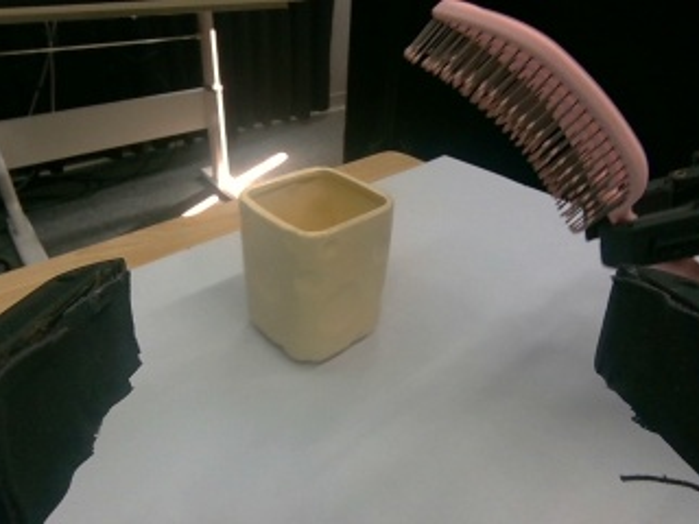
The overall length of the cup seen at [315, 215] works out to 139 millimeters.
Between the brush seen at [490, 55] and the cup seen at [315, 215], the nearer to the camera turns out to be the brush.
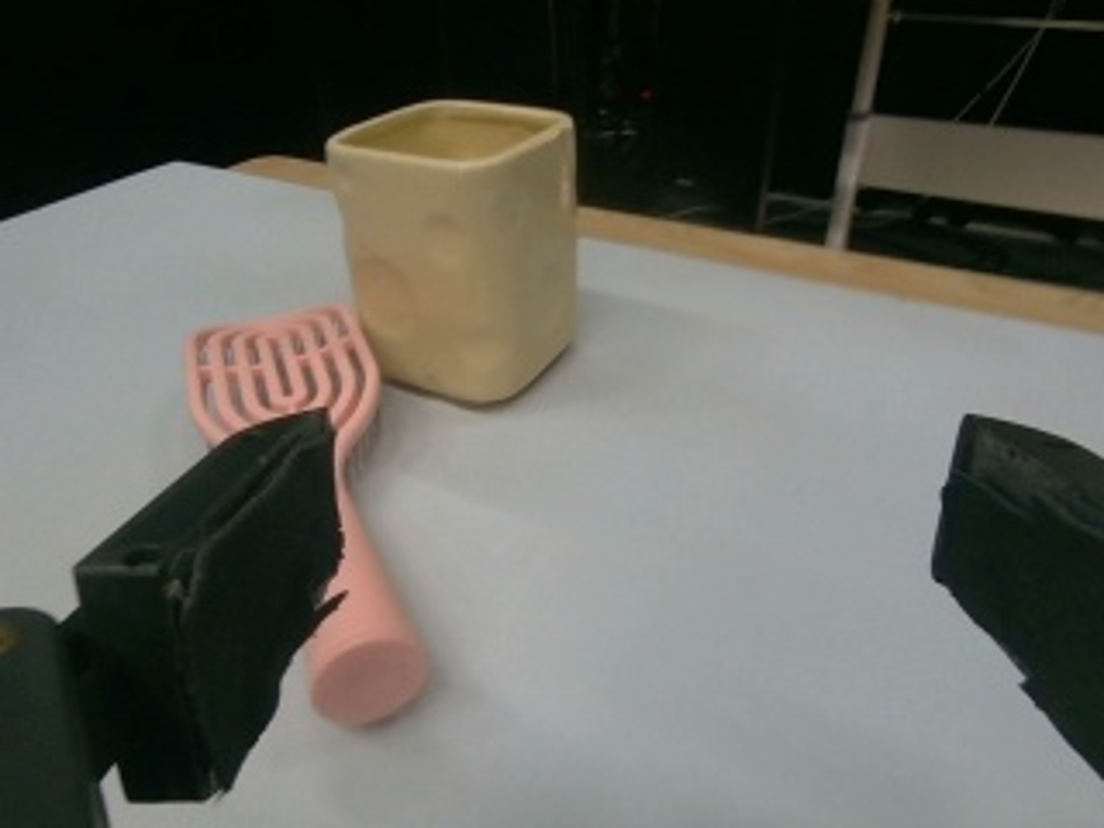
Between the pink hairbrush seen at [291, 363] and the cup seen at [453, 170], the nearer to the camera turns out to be the cup.
